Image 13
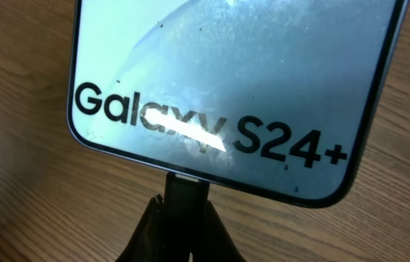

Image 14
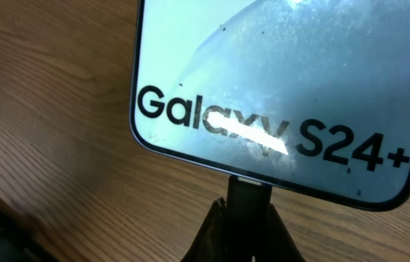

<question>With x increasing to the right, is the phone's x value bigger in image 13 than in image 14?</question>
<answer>No</answer>
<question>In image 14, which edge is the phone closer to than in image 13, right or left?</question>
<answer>Right</answer>
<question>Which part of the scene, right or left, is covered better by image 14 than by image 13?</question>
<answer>Left</answer>
